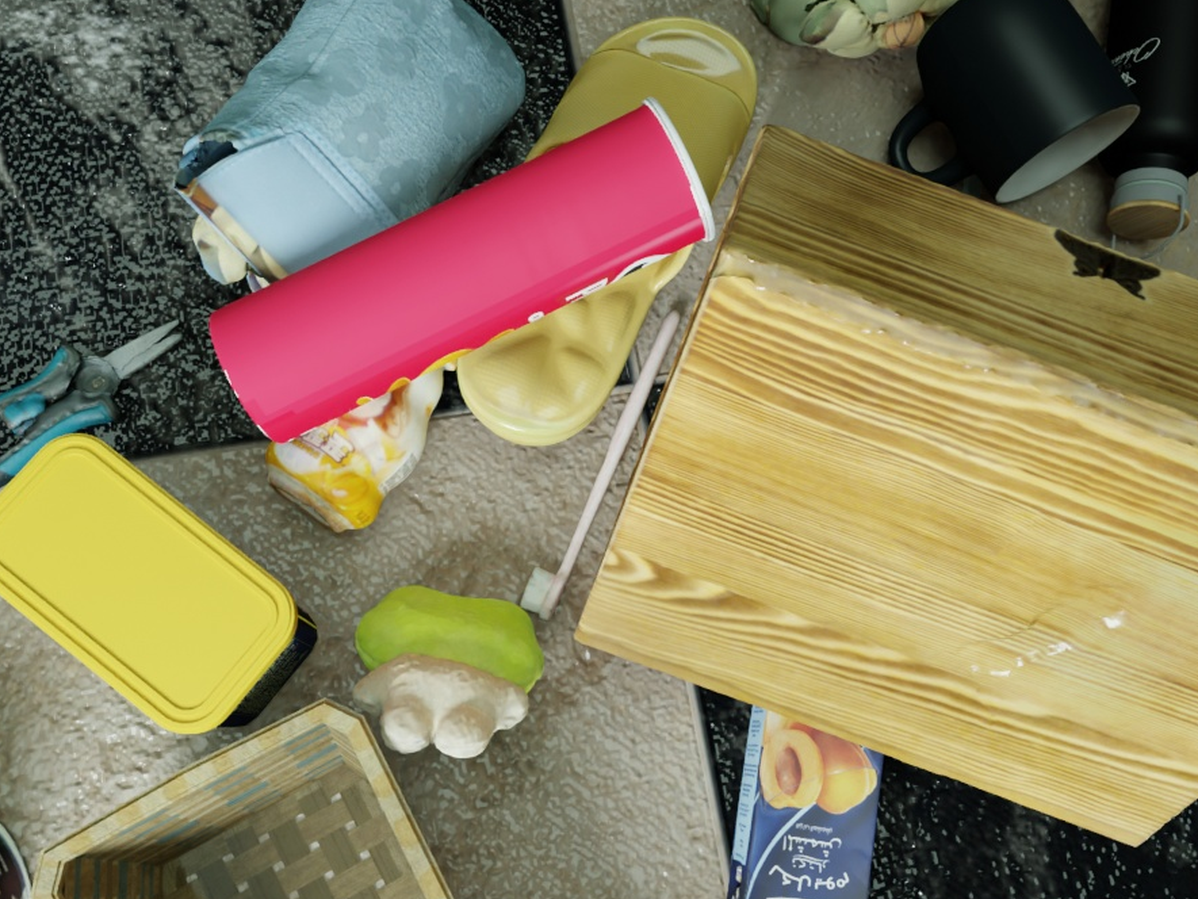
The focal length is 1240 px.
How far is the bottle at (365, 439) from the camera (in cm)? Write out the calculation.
Opposite edges: (266, 471), (442, 389)
Real size across the view ~ 9.7 cm
Size in the image = sqrt((442 - 266)**2 + (471 - 389)**2) = 194 px
Depth = focal length * real size / size in the image = 1240 * 9.7 / 194 = 62.0 cm
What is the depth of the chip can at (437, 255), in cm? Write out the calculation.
Opposite edges: (230, 385), (691, 159)
Real size across the view ~ 23.3 cm
Size in the image = sqrt((691 - 230)**2 + (385 - 159)**2) = 513 px
Depth = focal length * real size / size in the image = 1240 * 23.3 / 513 = 56.3 cm
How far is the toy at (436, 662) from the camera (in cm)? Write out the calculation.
Opposite edges: (356, 652), (542, 652)
Real size across the view ~ 8.7 cm
Size in the image = 542 - 356 = 186 px
Depth = focal length * real size / size in the image = 1240 * 8.7 / 186 = 58.0 cm
